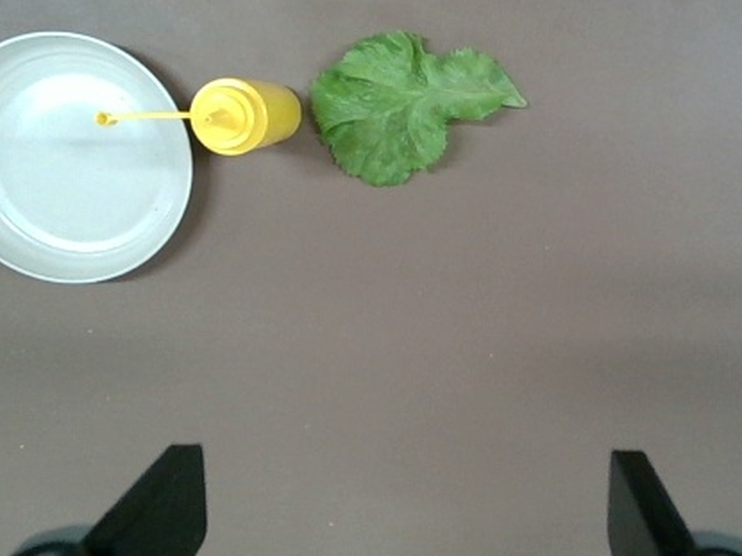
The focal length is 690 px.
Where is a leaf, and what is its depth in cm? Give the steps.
Pixel: (385, 104)
Edges: (329, 146), (477, 52)
Size in the image = sqrt((477 - 329)**2 + (146 - 52)**2) = 175 px
Physical size ~ 14.1 cm
Depth = focal length * physical size / size in the image = 690 * 14.1 / 175 = 55.6 cm
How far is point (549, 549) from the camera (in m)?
0.636
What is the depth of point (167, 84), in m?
0.560
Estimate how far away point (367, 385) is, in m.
0.605
